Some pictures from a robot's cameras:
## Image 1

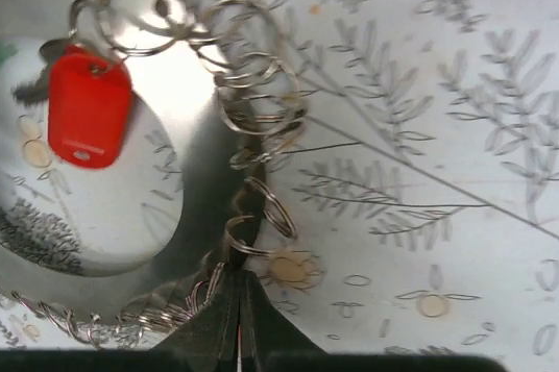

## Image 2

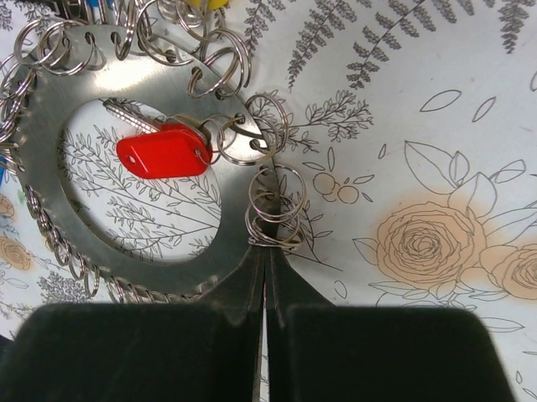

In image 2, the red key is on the left.
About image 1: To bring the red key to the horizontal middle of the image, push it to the right.
